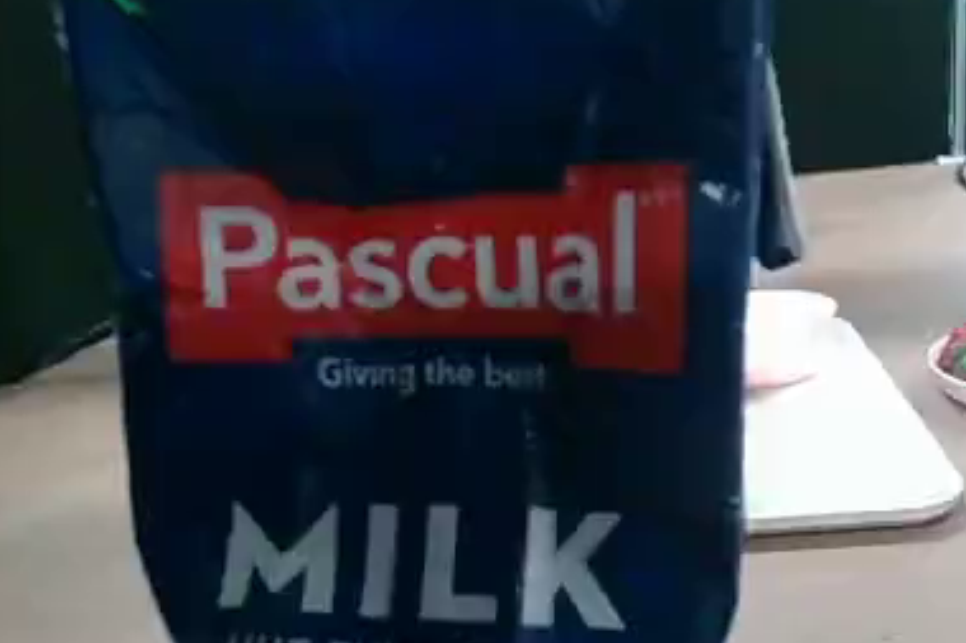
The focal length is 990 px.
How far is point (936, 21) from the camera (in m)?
1.613
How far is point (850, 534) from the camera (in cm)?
49.8
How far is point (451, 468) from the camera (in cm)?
8.6
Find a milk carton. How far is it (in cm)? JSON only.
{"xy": [448, 479], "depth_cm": 8.6}
